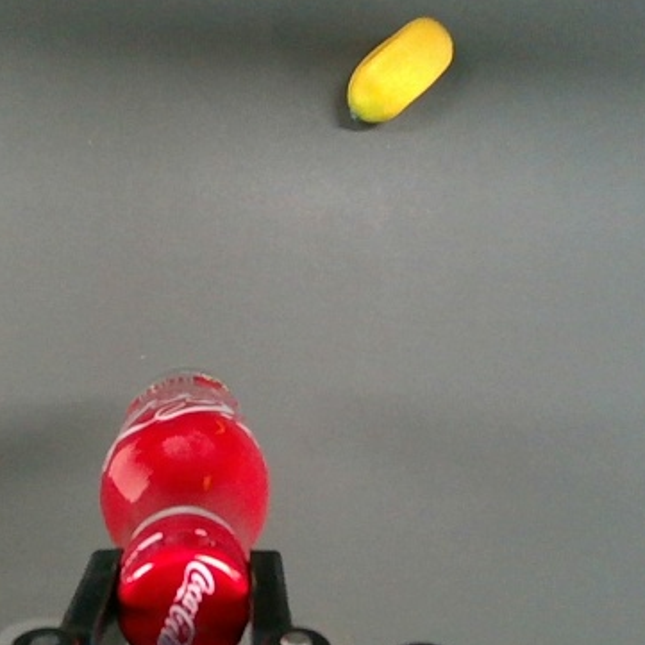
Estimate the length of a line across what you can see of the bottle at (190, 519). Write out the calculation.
Real size ≈ 4.2 cm
Edge pixels: (106, 519), (263, 519)
Size in the image = 263 - 106 = 157 px
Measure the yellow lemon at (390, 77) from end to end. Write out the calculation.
Real size ≈ 8.4 cm
Edge pixels: (352, 111), (446, 29)
Size in the image = √((446 - 352)² + (111 - 29)²) = 125 px
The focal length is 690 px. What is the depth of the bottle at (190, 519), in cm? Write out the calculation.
Distance = focal length · real size / size in the image = 690 · 4.2 / 157 = 18.5 cm
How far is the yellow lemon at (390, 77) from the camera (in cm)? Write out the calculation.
Distance = focal length · real size / size in the image = 690 · 8.4 / 125 = 46.4 cm
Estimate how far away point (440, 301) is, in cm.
54.7
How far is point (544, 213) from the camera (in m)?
0.55
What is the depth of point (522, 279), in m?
0.55
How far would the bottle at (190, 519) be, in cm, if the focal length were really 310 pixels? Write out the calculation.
Distance = focal length · real size / size in the image = 310 · 4.2 / 157 = 8.3 cm
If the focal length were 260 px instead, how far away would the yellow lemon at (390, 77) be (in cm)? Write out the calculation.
Distance = focal length · real size / size in the image = 260 · 8.4 / 125 = 17.5 cm
